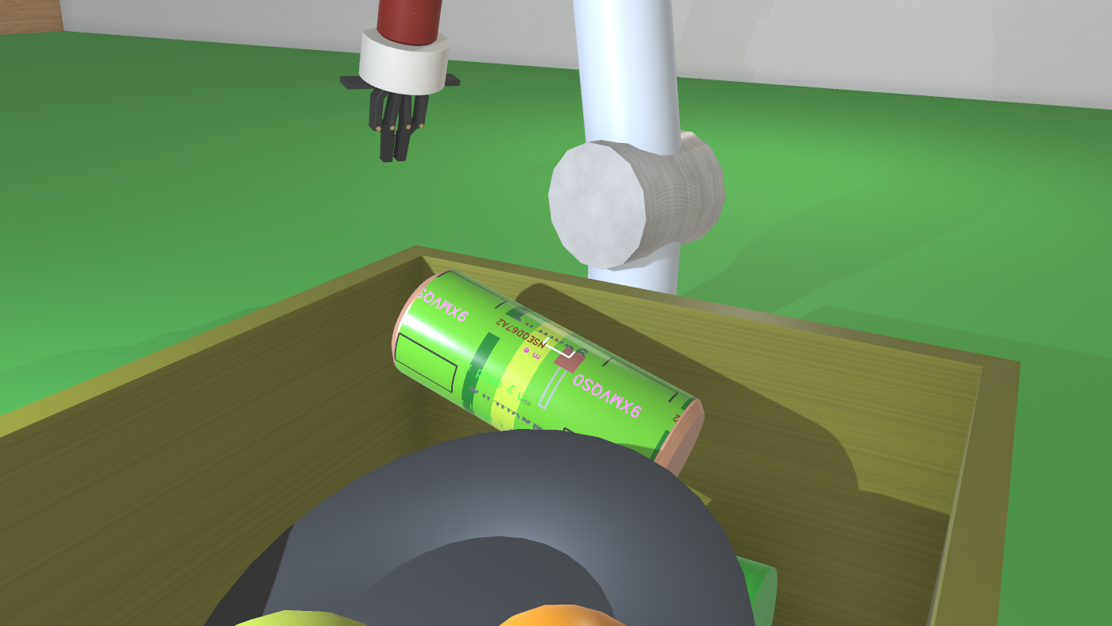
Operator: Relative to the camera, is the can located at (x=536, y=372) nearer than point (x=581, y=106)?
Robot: Yes
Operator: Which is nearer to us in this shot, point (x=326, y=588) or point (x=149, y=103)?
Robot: Point (x=326, y=588)
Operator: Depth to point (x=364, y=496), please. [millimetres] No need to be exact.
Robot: Around 351 mm
